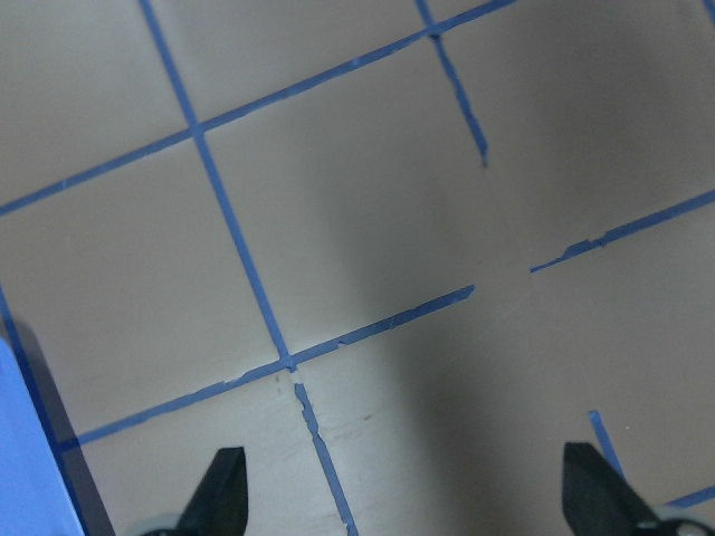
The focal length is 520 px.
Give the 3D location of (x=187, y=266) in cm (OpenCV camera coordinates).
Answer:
(-16.4, -0.1, 47.8)

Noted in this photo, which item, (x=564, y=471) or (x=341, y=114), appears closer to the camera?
(x=564, y=471)

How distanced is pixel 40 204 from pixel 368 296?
31.6 cm

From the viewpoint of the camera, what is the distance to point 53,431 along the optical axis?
0.480 metres

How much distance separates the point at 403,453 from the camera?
470 millimetres

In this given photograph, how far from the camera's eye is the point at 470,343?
1.542ft

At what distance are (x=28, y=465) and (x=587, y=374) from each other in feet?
1.686

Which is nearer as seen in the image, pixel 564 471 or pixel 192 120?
pixel 564 471

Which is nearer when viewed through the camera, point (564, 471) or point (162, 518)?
point (564, 471)

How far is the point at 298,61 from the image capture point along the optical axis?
0.475m

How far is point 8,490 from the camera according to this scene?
47.6 centimetres

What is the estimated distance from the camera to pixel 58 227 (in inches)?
19.03

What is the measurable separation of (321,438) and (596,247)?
0.301 meters

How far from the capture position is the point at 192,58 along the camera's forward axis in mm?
478

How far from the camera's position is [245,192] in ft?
1.563

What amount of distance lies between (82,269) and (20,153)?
0.400 ft

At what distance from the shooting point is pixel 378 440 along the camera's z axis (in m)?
0.470

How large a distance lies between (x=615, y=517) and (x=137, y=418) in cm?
46.0

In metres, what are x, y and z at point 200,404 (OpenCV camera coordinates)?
(-0.151, 0.125, 0.475)

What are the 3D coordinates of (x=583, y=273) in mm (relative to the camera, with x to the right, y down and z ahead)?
(195, 5, 469)

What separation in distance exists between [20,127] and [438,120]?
385 mm
